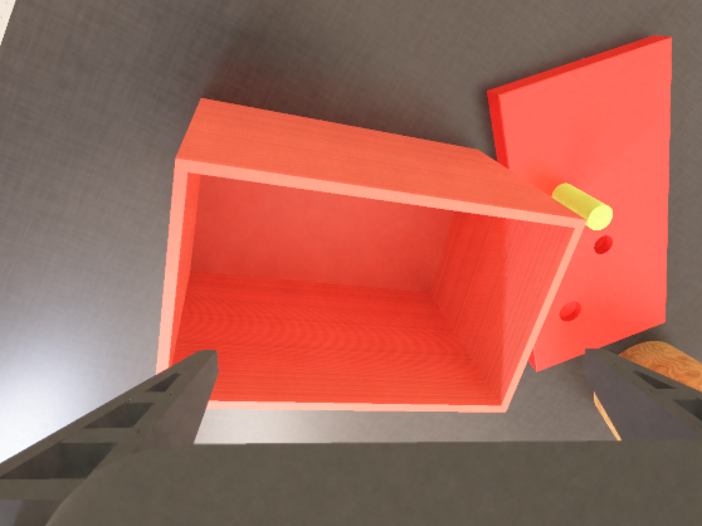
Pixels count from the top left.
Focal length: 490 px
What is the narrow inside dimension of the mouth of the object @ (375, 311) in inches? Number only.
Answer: 3
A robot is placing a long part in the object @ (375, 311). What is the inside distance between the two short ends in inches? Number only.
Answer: 5
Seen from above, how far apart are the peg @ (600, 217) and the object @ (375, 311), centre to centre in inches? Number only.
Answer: 4
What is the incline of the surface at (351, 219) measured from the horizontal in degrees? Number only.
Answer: 0
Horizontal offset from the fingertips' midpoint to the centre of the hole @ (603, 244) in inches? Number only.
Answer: 6
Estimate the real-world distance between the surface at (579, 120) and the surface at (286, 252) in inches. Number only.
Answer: 6
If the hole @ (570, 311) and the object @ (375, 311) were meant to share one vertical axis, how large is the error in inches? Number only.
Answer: 6
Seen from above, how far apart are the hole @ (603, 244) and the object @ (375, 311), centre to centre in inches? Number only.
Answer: 6
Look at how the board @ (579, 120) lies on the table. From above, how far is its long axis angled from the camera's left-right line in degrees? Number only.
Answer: 74
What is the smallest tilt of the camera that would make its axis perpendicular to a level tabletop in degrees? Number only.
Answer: 31
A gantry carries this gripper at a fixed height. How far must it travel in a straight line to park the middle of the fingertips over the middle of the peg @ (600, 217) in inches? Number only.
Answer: 4
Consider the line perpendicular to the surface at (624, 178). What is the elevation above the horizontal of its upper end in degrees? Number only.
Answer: 90
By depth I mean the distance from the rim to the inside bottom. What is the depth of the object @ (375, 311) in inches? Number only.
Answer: 3
